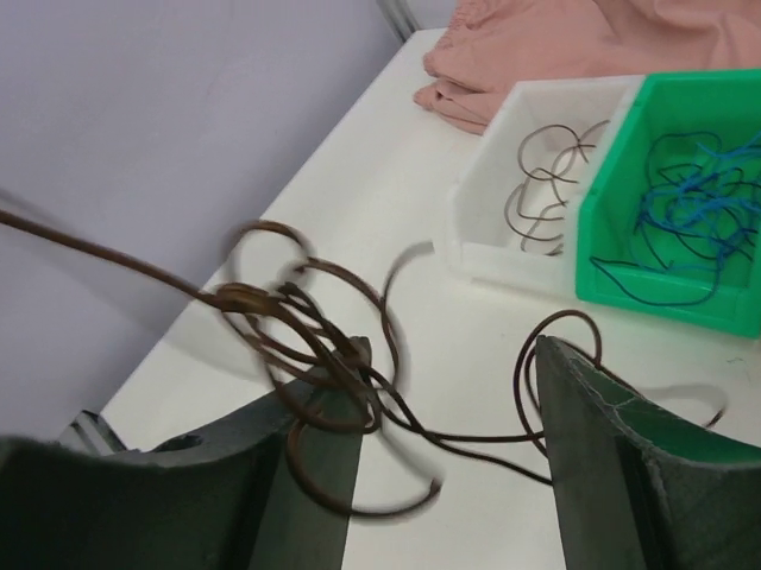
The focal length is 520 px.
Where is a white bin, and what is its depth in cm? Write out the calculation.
Position in the image: (576, 103)
Edge pixels: (498, 283), (564, 79)
Size in the image = sqrt((564 - 498)**2 + (283 - 79)**2) = 214 px
Real size ~ 18.6 cm
Depth = focal length * real size / size in the image = 520 * 18.6 / 214 = 45.2 cm
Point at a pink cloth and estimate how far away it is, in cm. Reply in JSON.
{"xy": [513, 40], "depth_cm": 58.5}
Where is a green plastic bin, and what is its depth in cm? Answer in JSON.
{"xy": [730, 101], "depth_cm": 37.3}
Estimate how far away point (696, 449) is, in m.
0.067
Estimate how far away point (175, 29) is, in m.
0.611
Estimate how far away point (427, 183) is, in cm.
57.5
